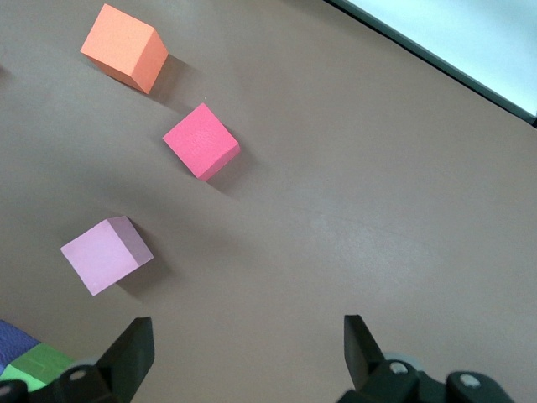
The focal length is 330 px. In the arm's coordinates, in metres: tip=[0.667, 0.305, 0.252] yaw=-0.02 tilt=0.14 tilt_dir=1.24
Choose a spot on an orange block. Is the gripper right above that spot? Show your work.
Orange block: pixel (126, 46)
Where the gripper would land: (251, 253)
Offset right in the picture: about -0.133 m
Offset up in the picture: about 0.233 m
Picture right, in the arm's axes = (cos(yaw), sin(yaw)) = (cos(-0.02), sin(-0.02)) = (1.000, -0.020)
Picture up, in the arm's axes = (-sin(yaw), cos(yaw)) = (0.020, 1.000)
Move = offset right * picture right + offset up * picture up = -0.133 * (1.000, -0.020) + 0.233 * (0.020, 1.000) = (-0.128, 0.236) m
Goal = tip + move = (0.667, 0.305) + (-0.128, 0.236) = (0.539, 0.541) m
Length of the move = sqrt((-0.128)^2 + 0.236^2) = 0.268 m
Lined up (within 0.02 m)? 0.268 >= 0.02, so no
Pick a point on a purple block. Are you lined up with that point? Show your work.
Purple block: pixel (111, 251)
Where the gripper would land: (251, 253)
Offset right in the picture: about -0.151 m
Offset up in the picture: about 0.012 m
Picture right, in the arm's axes = (cos(yaw), sin(yaw)) = (cos(-0.02), sin(-0.02)) = (1.000, -0.020)
Picture up, in the arm's axes = (-sin(yaw), cos(yaw)) = (0.020, 1.000)
Move = offset right * picture right + offset up * picture up = -0.151 * (1.000, -0.020) + 0.012 * (0.020, 1.000) = (-0.151, 0.015) m
Goal = tip + move = (0.667, 0.305) + (-0.151, 0.015) = (0.516, 0.320) m
Length of the move = sqrt((-0.151)^2 + 0.015^2) = 0.152 m
Lined up (within 0.02 m)? 0.152 >= 0.02, so no
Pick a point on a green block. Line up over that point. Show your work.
Green block: pixel (44, 363)
Where the gripper would land: (251, 253)
Offset right in the picture: about -0.244 m
Offset up in the picture: about -0.121 m
Picture right, in the arm's axes = (cos(yaw), sin(yaw)) = (cos(-0.02), sin(-0.02)) = (1.000, -0.020)
Picture up, in the arm's axes = (-sin(yaw), cos(yaw)) = (0.020, 1.000)
Move = offset right * picture right + offset up * picture up = -0.244 * (1.000, -0.020) + (-0.121) * (0.020, 1.000) = (-0.246, -0.116) m
Goal = tip + move = (0.667, 0.305) + (-0.246, -0.116) = (0.421, 0.189) m
Length of the move = sqrt((-0.246)^2 + (-0.116)^2) = 0.272 m
Lined up already (within 0.02 m)? 0.272 >= 0.02, so no
